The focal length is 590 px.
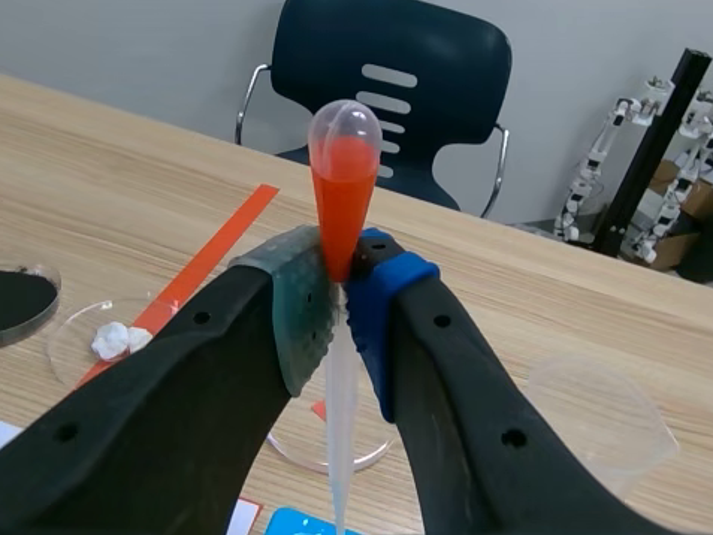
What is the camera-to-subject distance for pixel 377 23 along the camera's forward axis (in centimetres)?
104.6

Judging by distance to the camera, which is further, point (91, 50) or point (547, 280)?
point (91, 50)

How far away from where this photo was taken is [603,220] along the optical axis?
183.4cm

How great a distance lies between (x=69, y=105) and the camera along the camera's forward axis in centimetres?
64.4

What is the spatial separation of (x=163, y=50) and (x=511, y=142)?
96.0 centimetres

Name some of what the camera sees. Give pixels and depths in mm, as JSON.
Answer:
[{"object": "pipette", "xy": [344, 183], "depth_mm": 85}]

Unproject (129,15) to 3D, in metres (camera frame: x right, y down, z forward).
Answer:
(-0.411, -0.457, 1.059)

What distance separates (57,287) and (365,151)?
0.408m

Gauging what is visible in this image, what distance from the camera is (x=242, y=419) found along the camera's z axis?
0.090 meters

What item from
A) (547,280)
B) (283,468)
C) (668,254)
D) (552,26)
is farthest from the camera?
(668,254)

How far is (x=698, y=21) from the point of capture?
5.021 feet

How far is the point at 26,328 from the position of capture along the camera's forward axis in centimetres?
38.9

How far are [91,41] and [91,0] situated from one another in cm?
7.3

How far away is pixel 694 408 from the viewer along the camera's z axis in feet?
1.458

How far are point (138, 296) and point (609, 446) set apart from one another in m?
0.353

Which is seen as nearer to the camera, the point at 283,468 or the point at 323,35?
the point at 283,468

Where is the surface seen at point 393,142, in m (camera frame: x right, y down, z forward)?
(0.079, -0.259, 1.203)

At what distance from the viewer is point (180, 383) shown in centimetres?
7.0
